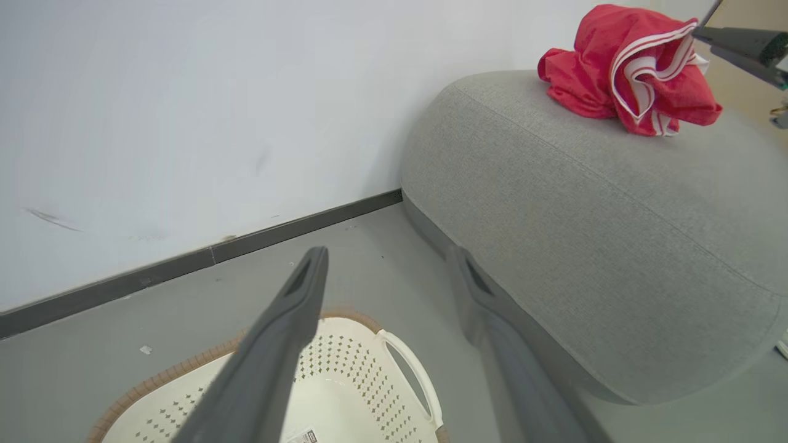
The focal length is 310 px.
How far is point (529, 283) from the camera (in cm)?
45.4
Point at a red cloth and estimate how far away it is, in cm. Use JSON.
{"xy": [628, 75], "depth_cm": 36.1}
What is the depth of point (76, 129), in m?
0.310
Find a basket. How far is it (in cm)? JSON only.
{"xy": [354, 403], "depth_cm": 41.8}
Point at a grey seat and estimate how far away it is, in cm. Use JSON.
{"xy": [622, 226], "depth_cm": 34.5}
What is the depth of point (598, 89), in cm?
38.8
